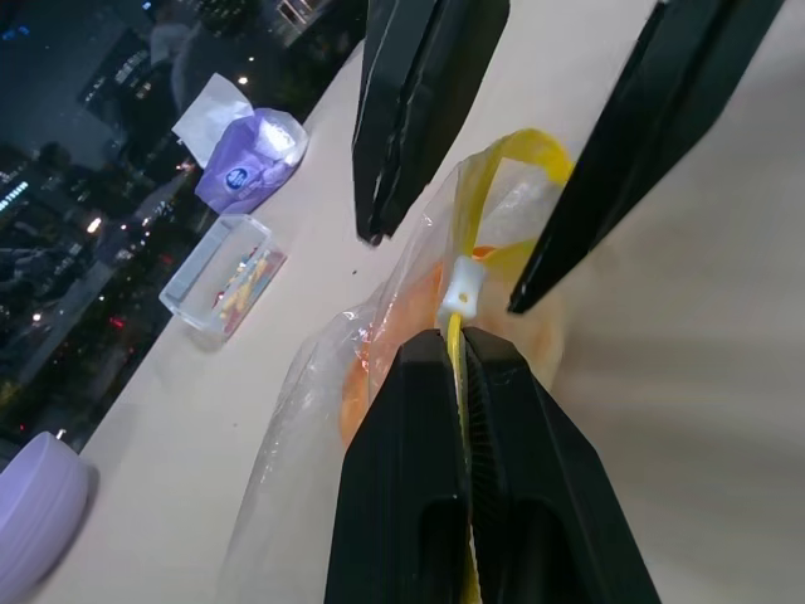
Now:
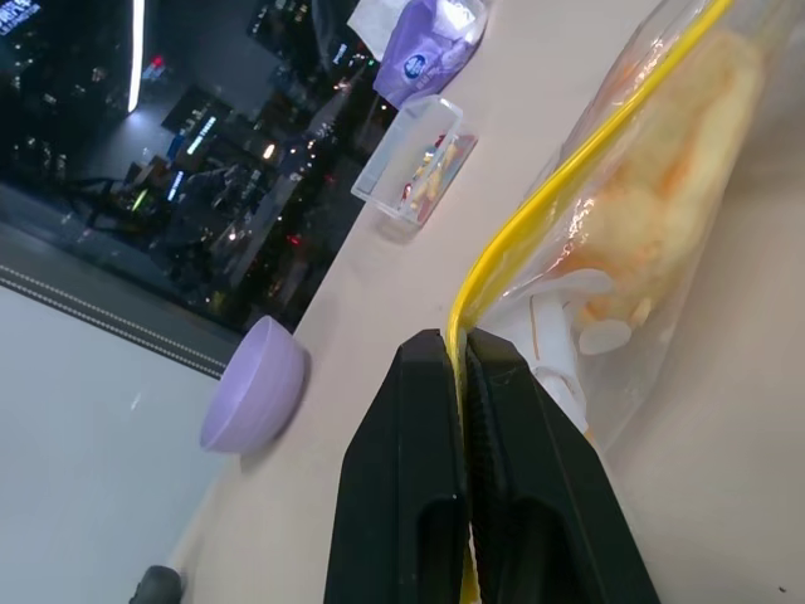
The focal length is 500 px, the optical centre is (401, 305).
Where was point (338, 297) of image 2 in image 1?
[140, 405]
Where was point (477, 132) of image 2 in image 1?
[286, 251]
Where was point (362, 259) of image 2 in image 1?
[169, 365]
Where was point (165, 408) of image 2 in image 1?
out of view
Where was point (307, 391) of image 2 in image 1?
[89, 516]
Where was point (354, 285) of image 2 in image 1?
[157, 392]
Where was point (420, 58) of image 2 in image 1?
[243, 171]
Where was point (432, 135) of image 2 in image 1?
[246, 246]
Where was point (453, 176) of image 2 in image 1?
[262, 290]
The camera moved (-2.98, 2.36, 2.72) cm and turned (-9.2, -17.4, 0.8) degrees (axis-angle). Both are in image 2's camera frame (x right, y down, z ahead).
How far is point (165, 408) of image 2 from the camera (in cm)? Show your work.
Match in image 1: out of view, so can't triangulate
Depth by eye ≈ 69.8 cm
